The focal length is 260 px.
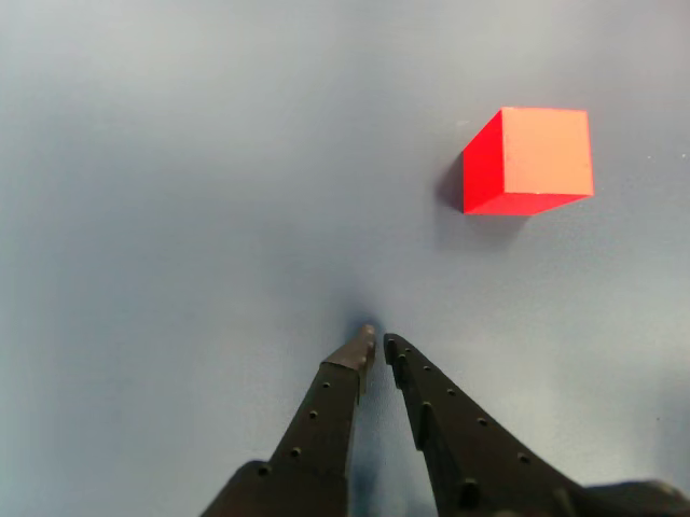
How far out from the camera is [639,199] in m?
0.142

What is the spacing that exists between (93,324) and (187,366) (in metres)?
0.064

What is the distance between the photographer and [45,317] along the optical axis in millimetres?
159

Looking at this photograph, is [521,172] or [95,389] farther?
[95,389]

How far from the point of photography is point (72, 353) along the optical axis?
15.6 centimetres

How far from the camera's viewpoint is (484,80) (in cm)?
15.3

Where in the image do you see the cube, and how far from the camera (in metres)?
(528,161), 0.111 metres

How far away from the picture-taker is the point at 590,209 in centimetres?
14.4

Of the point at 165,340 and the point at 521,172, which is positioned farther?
the point at 165,340

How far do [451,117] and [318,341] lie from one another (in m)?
0.148

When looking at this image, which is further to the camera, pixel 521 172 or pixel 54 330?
pixel 54 330

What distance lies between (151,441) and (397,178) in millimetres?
204

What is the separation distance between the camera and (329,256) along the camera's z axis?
0.150 m

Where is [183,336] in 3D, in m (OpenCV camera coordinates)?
(-0.088, 0.045, 0.152)

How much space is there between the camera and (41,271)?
6.33 inches

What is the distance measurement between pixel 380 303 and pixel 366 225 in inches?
1.74

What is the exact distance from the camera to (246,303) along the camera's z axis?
0.495 ft

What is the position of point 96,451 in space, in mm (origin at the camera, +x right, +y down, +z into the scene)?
(-139, 112, 151)
